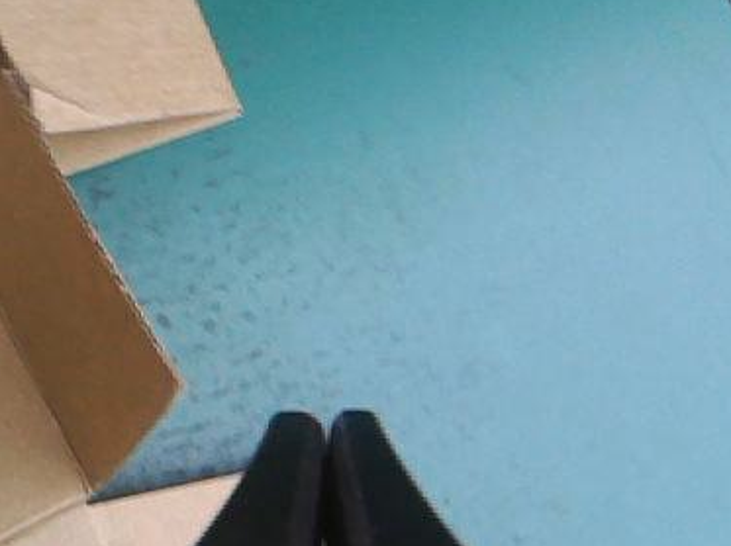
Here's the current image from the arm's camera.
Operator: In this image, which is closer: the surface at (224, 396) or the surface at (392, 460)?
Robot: the surface at (392, 460)
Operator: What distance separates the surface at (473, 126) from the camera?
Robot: 15.2 inches
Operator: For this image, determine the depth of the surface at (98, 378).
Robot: 9.8 inches
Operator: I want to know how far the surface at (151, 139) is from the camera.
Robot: 12.7 inches
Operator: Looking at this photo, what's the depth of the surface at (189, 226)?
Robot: 12.8 inches
